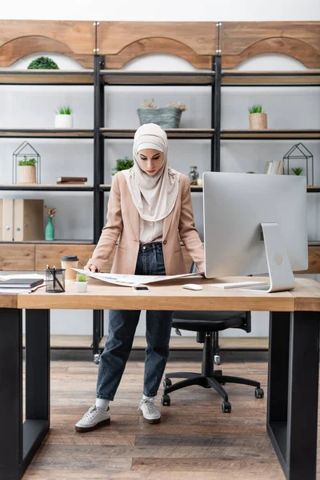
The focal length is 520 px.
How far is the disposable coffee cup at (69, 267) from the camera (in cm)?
224.2
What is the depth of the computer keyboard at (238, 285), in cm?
215.0
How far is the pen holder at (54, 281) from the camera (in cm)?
194.7
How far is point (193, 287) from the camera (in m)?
2.039
